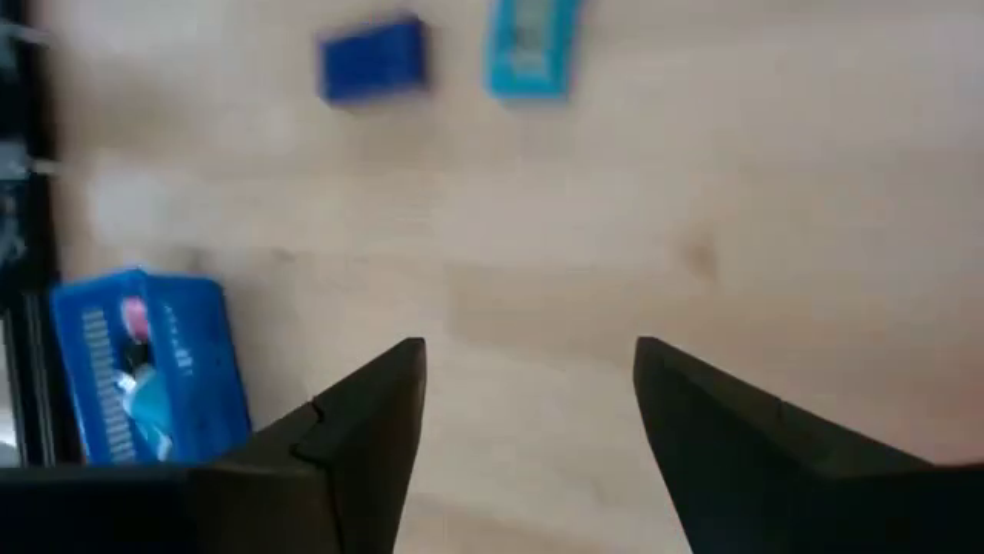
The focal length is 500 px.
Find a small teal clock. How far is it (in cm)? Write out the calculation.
Position in the image: (520, 46)
Endpoints: (489, 50), (572, 50)
Span in the image = 572 - 489 = 83 px
Real span ≈ 3.7 cm
Depth = focal length * real span / span in the image = 500 * 3.7 / 83 = 22.3 cm
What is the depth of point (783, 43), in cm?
18.7
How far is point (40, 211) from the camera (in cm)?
44.0
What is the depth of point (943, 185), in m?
0.172
